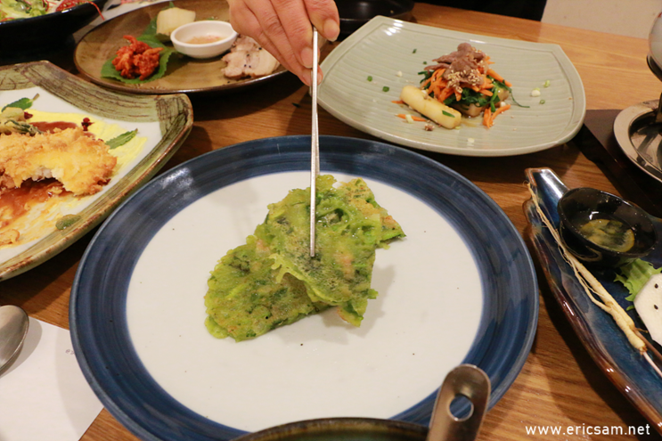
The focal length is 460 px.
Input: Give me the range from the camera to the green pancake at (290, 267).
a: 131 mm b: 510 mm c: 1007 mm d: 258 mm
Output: d
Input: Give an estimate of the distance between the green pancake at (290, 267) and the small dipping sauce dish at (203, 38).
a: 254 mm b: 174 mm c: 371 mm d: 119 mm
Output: c
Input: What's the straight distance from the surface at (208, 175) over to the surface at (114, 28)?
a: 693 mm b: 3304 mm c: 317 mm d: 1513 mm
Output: c
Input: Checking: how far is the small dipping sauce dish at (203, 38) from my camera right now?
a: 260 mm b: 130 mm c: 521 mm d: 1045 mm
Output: c
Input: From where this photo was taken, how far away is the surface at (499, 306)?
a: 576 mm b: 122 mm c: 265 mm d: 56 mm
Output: c
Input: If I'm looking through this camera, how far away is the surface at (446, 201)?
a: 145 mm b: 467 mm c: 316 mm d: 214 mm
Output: c
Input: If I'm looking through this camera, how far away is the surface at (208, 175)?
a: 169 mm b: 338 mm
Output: b
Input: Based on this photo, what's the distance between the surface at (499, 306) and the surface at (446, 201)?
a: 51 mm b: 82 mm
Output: b
